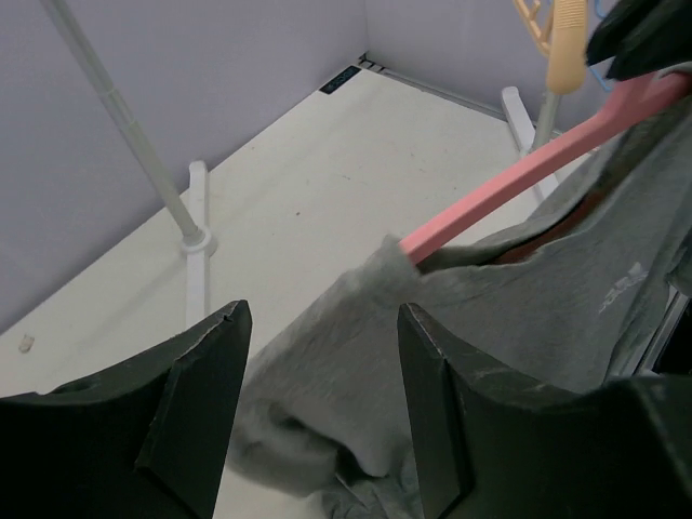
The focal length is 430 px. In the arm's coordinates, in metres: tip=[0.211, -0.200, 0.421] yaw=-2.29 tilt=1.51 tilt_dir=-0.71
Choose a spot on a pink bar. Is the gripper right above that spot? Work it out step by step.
Pink bar: pixel (638, 97)
Going straight down, the gripper lands at: (372, 480)
Offset right in the picture ≈ 0.126 m
Offset up in the picture ≈ 0.077 m
Picture right, in the arm's axes = (cos(yaw), sin(yaw)) = (cos(-2.29), sin(-2.29)) = (-0.659, -0.752)
Picture up, in the arm's axes = (-sin(yaw), cos(yaw)) = (0.752, -0.659)
Move = offset right * picture right + offset up * picture up = 0.126 * (-0.659, -0.752) + 0.077 * (0.752, -0.659) = (-0.025, -0.145) m
New position = tip + move = (0.211, -0.200) + (-0.025, -0.145) = (0.186, -0.345) m
Length of the move = sqrt((-0.025)^2 + (-0.145)^2) = 0.147 m
Lined up (within 0.02 m)? 0.147 >= 0.02, so no
